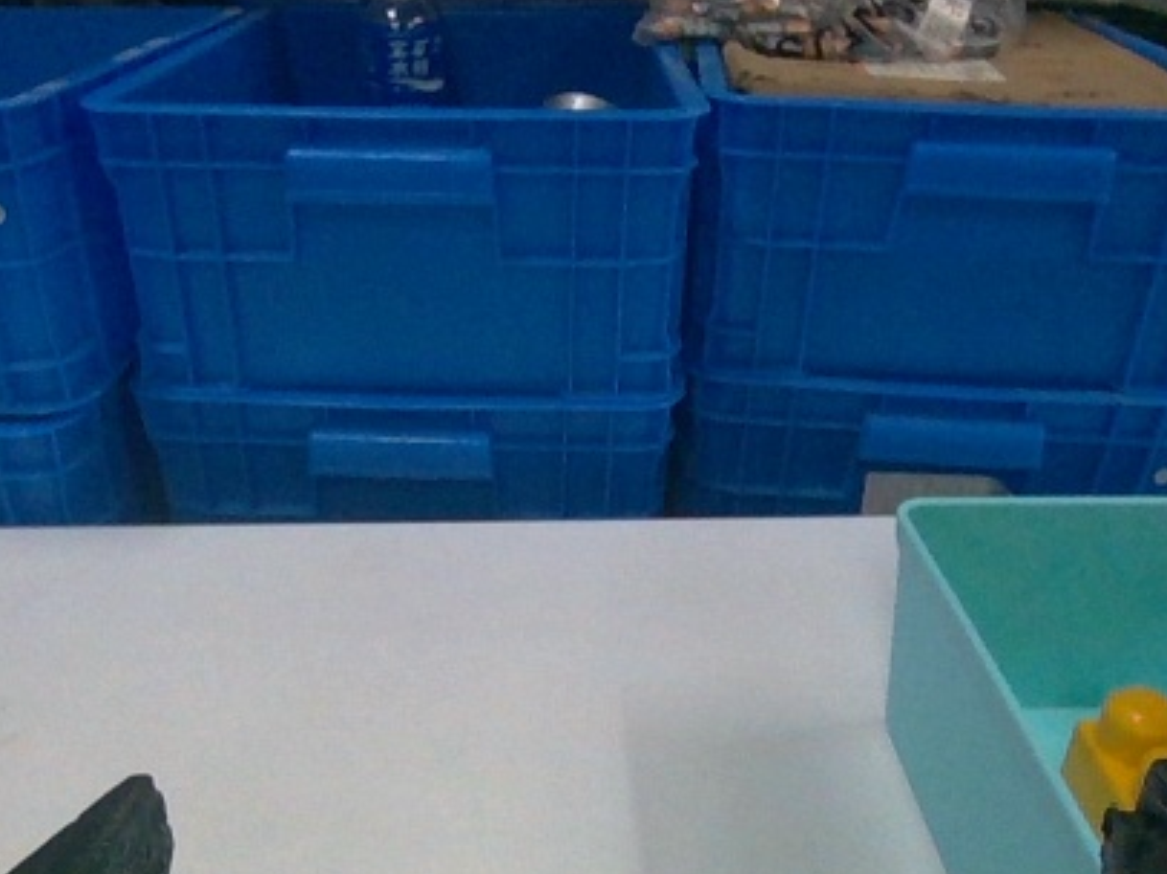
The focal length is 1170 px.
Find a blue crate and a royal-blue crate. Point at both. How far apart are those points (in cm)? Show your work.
Blue crate: pixel (337, 242), depth ≈ 60.2 cm
Royal-blue crate: pixel (248, 455), depth ≈ 66.8 cm
Gap in the image plane ≈ 12.3 cm
Depth gap = 66.8 − 60.2 = 6.6 cm
Total distance = √(gap in the image plane² + depth gap²) = √(12.3² + 6.6²) = 14.0 cm
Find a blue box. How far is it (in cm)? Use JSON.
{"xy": [771, 444], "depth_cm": 69.9}
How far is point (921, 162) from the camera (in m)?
0.60
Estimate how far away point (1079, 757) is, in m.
0.42
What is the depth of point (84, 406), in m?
0.62
